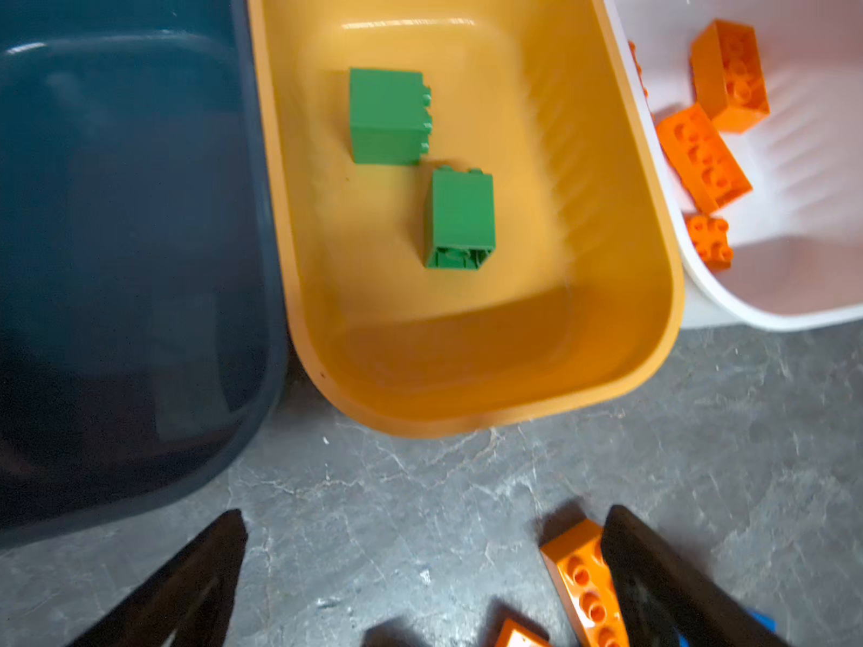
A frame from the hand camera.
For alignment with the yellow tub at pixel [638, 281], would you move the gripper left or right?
Right.
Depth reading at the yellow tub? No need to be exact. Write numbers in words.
Seven inches.
